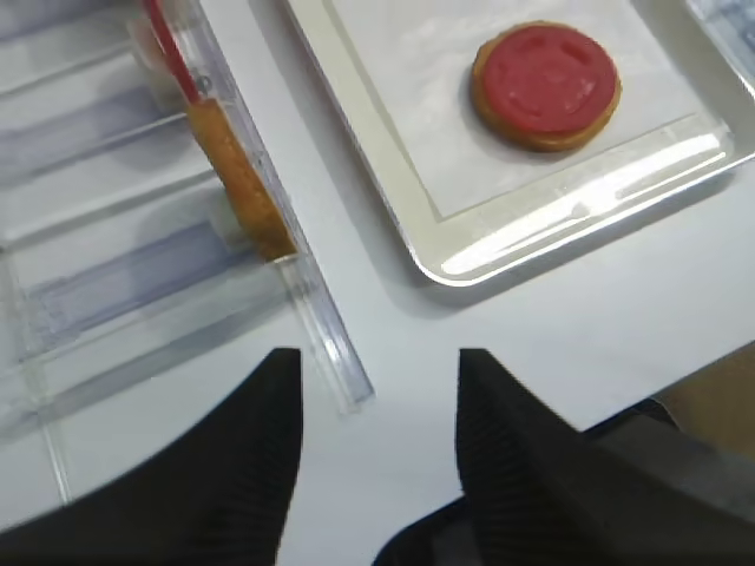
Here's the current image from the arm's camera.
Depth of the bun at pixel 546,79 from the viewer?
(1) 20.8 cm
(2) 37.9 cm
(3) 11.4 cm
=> 2
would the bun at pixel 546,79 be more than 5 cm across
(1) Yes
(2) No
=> 1
